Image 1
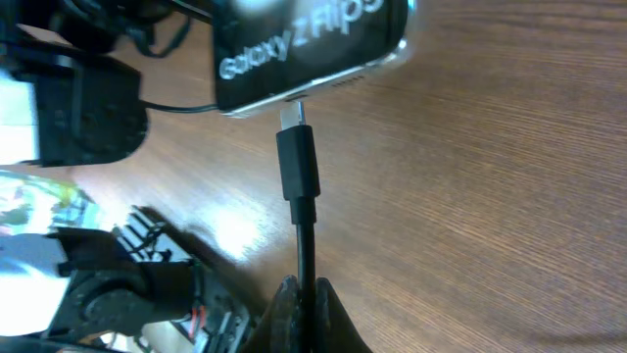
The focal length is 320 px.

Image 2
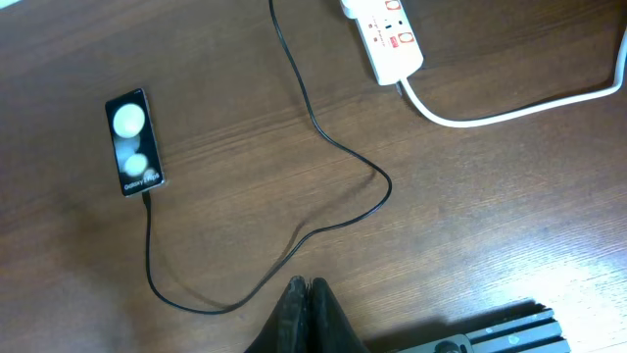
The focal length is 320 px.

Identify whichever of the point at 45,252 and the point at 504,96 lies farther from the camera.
the point at 45,252

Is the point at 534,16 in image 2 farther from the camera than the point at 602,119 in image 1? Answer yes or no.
yes

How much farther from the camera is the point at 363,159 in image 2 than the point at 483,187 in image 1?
7.5 inches

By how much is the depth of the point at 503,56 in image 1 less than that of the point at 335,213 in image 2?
6.8 inches

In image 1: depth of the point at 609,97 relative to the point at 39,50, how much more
approx. 1.6 inches

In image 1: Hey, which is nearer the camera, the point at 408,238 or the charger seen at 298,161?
the charger seen at 298,161

